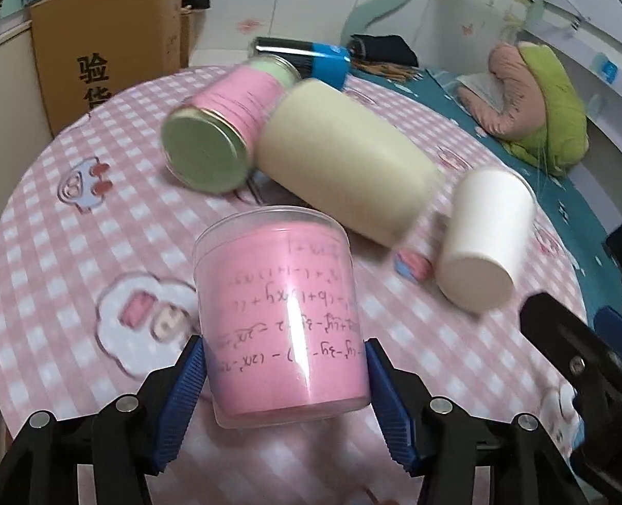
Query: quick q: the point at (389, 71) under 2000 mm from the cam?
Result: yes
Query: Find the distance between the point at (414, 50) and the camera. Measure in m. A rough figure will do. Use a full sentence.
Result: Seen from the camera, the point at (414, 50) lies at a depth of 1.47 m.
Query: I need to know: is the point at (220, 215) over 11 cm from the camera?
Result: yes
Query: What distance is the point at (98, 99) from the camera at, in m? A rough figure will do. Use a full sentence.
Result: The point at (98, 99) is at a depth of 0.75 m.
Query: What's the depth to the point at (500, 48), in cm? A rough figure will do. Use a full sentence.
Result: The point at (500, 48) is at a depth of 113 cm.
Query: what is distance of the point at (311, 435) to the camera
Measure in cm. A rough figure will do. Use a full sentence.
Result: Seen from the camera, the point at (311, 435) lies at a depth of 13 cm.
